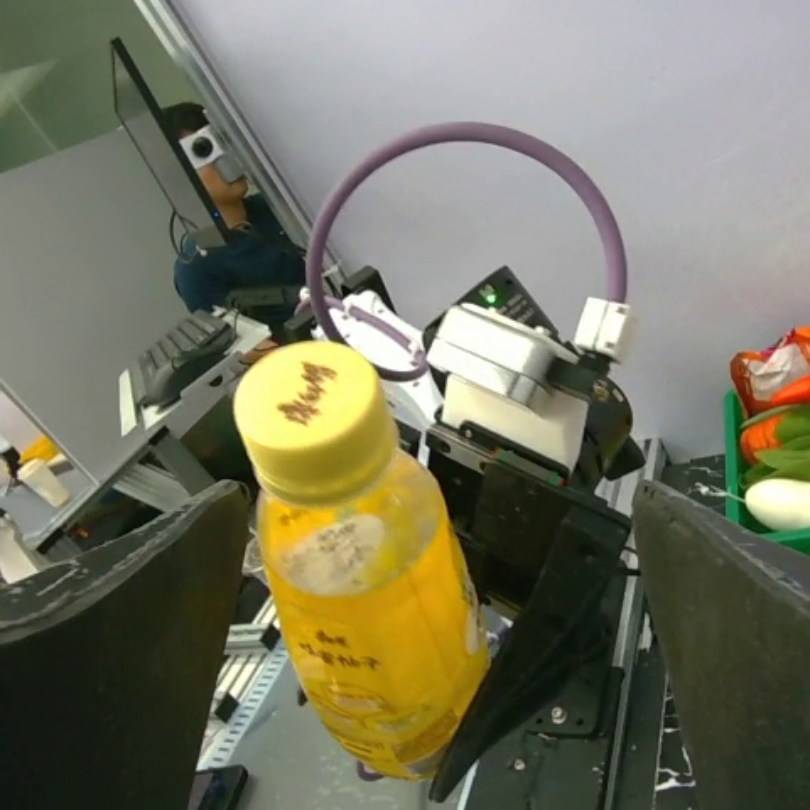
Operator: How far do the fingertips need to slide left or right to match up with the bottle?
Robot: Left by 1.7 centimeters.
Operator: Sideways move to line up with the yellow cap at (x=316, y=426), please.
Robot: Left by 2.4 centimeters.
